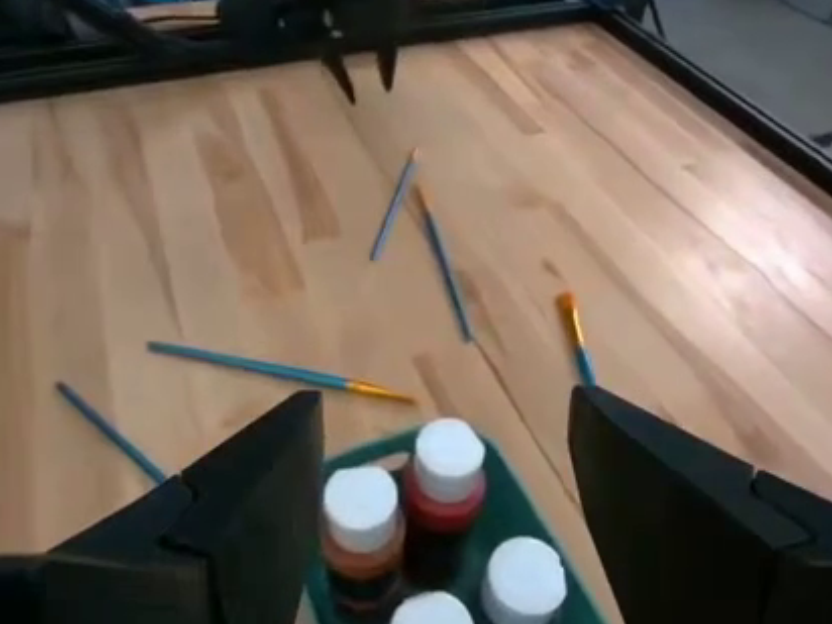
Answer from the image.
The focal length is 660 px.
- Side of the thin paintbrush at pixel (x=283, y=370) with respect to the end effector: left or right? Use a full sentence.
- To center on the thin paintbrush at pixel (x=283, y=370), the arm must translate left.
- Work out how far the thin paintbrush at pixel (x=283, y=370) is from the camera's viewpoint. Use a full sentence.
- The range from the camera to the thin paintbrush at pixel (x=283, y=370) is 402 mm.
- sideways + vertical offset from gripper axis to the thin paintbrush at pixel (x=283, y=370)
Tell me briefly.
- Go 82 mm to the left and 119 mm down.
